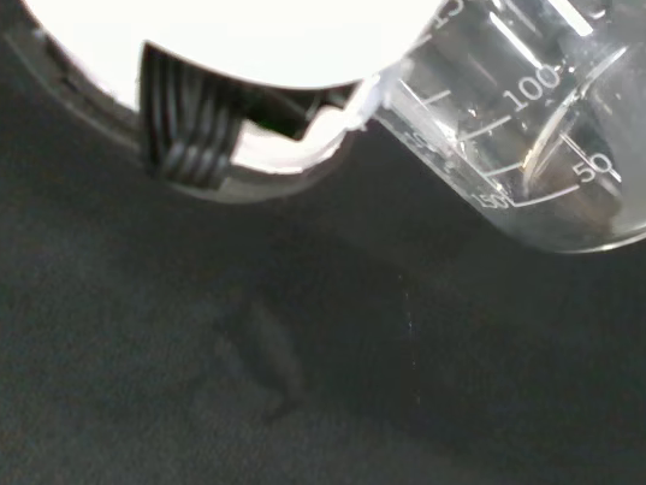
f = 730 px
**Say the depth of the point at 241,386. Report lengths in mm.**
272 mm.

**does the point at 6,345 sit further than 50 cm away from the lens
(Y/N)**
N.

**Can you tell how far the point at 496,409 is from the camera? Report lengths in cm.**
31.1 cm.

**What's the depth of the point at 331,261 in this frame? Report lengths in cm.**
28.1 cm.

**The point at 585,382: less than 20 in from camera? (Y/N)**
Y.

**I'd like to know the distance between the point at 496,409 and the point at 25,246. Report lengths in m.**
0.195 m.

